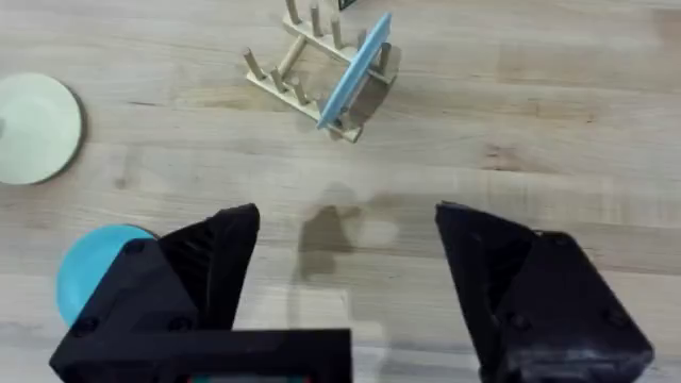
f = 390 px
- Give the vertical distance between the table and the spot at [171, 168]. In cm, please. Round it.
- Its height is 0 centimeters.
